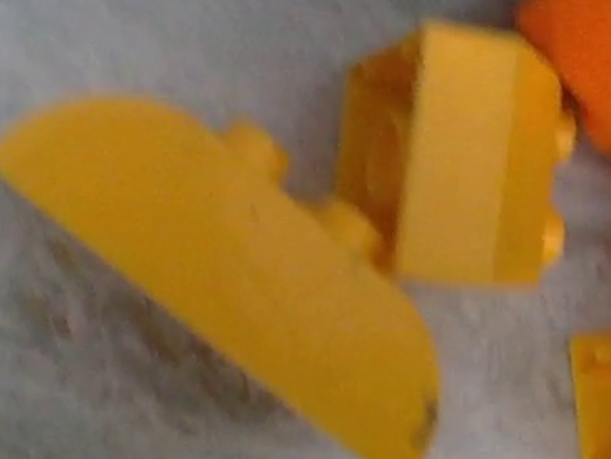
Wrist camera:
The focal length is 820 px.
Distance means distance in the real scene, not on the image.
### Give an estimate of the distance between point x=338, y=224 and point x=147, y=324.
Approximately 3.9 centimeters.

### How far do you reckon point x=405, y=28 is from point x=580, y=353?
Approximately 6.1 centimeters.

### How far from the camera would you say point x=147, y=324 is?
Approximately 12.3 centimeters.

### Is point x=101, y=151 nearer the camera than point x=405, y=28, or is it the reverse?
Point x=101, y=151.

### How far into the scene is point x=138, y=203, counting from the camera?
Approximately 9.1 centimeters.

